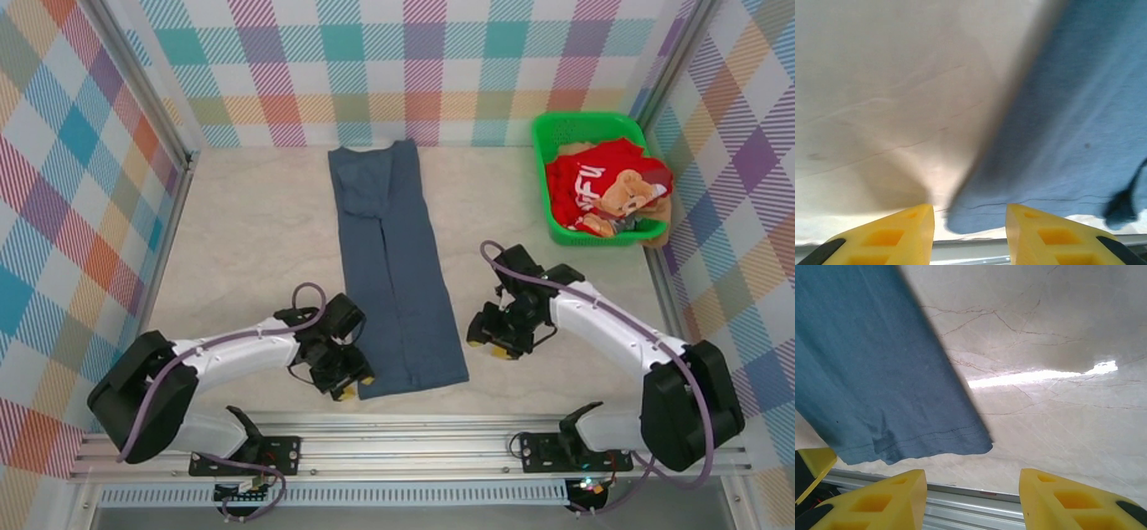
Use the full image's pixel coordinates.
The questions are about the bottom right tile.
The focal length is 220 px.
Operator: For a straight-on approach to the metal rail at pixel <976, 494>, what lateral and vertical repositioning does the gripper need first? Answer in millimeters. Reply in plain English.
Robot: That's 7 millimetres right and 126 millimetres down.
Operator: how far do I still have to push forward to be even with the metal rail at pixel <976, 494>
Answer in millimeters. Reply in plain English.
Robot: I'd say 98 millimetres.
